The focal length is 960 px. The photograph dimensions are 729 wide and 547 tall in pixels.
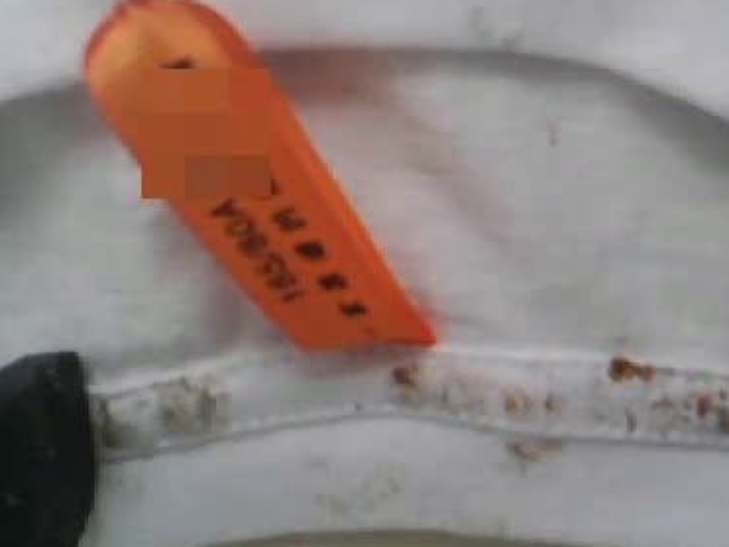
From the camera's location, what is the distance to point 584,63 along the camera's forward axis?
105 millimetres

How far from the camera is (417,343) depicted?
4.87 inches

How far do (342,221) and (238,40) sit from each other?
2.3 centimetres

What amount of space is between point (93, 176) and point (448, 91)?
0.148 feet

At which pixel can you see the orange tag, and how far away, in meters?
[254, 182], 0.105 meters

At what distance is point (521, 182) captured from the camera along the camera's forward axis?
0.115 metres

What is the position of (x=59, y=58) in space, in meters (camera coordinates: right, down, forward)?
(-0.033, -0.024, 0.108)

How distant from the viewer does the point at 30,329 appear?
13.1 cm

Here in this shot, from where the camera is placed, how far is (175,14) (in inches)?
3.94

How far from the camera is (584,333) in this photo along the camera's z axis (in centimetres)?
12.3

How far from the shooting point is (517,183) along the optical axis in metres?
0.115

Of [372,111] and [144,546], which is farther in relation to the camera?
[144,546]

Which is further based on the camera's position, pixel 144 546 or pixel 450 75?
pixel 144 546

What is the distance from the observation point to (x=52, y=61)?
10.8 centimetres

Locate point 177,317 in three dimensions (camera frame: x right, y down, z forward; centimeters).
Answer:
(-2.4, 0.5, 12.9)

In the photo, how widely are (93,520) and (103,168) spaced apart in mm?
49
